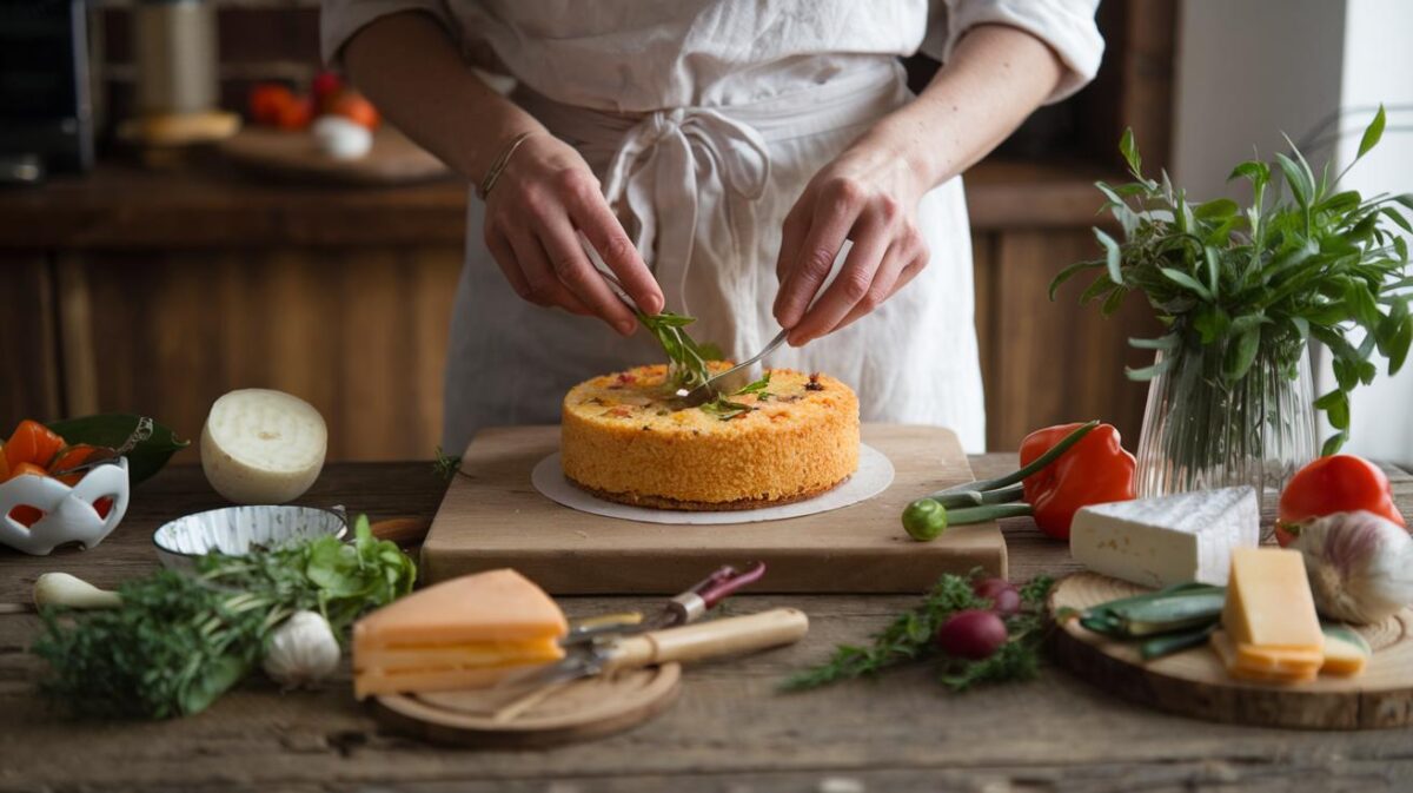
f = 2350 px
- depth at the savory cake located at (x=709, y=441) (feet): 5.3
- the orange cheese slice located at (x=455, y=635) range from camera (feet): 4.5
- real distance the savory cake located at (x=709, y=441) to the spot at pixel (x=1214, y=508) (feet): 1.1
